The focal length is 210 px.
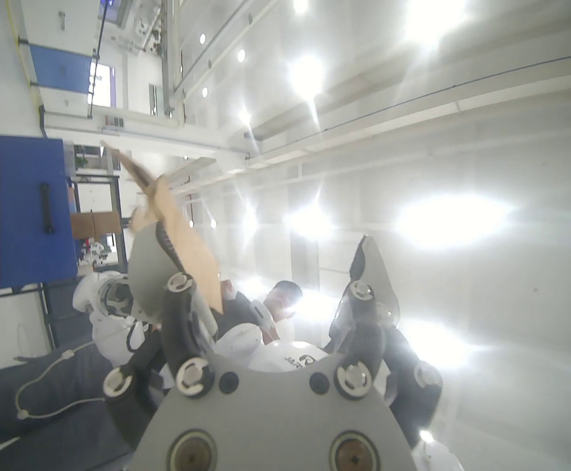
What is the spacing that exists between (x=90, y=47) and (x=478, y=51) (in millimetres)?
6443

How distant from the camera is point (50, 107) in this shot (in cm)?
457.9

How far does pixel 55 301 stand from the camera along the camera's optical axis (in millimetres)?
3028

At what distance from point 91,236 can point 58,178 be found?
242 mm

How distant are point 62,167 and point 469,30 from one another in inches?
212.27

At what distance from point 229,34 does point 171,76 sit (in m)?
2.307

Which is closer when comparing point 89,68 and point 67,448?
point 67,448

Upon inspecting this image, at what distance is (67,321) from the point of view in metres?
3.090

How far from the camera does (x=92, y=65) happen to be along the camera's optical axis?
3.761 metres

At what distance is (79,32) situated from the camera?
115.09 inches

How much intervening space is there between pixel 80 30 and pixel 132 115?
3004 millimetres

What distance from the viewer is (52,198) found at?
1.846ft

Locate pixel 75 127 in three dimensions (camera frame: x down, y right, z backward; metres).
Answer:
(-2.758, -5.153, -5.083)

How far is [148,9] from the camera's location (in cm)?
600.8

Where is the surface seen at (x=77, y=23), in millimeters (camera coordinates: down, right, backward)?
(-3183, -3016, -2752)

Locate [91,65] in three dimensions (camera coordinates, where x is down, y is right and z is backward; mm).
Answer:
(-3274, -3584, -3742)

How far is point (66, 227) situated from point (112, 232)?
20.0 cm

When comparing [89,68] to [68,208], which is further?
[89,68]

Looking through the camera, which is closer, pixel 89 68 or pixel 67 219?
pixel 67 219

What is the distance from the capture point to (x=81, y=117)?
5.181 m

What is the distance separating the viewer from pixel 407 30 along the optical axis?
3.536m
